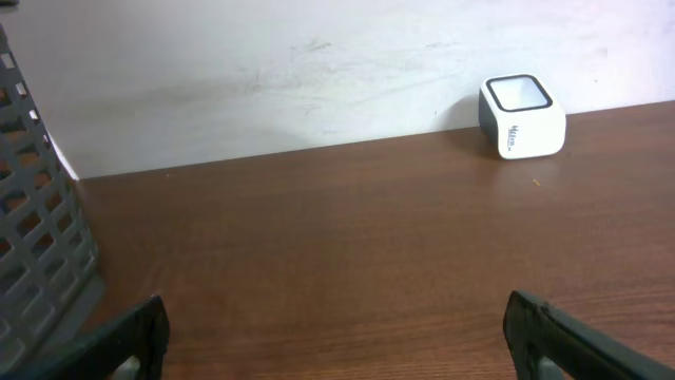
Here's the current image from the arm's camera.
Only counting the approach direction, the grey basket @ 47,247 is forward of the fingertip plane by 172 mm.
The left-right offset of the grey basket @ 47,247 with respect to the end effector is 253 mm left.
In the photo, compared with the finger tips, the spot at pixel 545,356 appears lower.
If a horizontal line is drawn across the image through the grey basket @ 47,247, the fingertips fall below it.
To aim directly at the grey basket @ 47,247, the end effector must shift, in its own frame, down.
